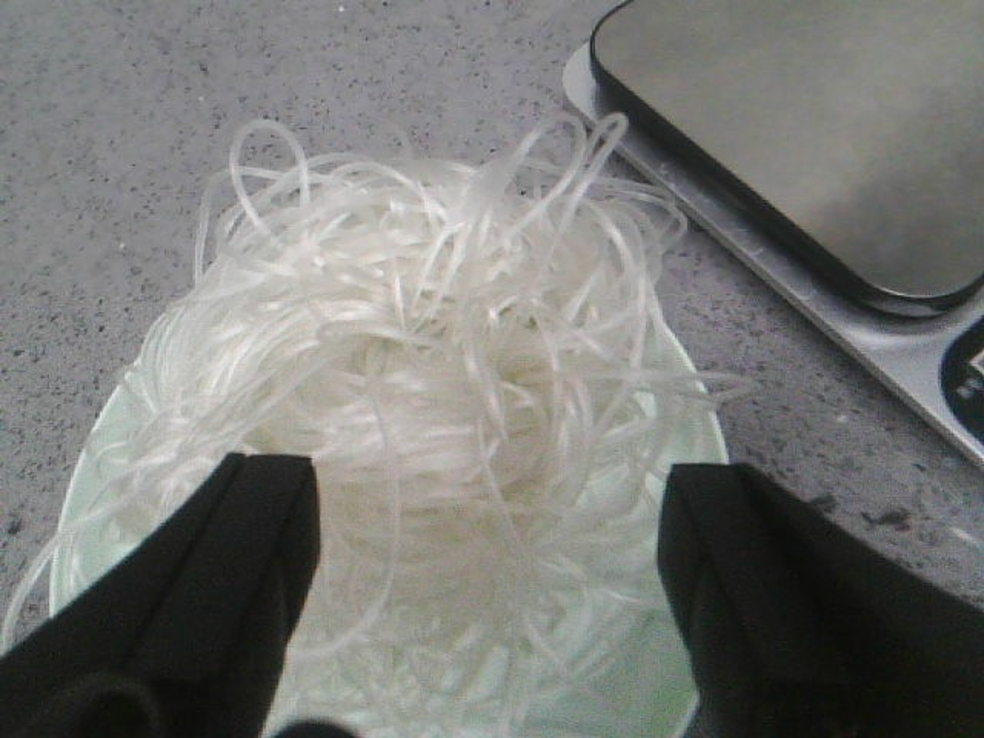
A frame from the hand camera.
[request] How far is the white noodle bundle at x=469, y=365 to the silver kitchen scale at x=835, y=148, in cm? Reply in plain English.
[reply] Measured in 3D, the distance from the white noodle bundle at x=469, y=365 to the silver kitchen scale at x=835, y=148 is 13 centimetres.
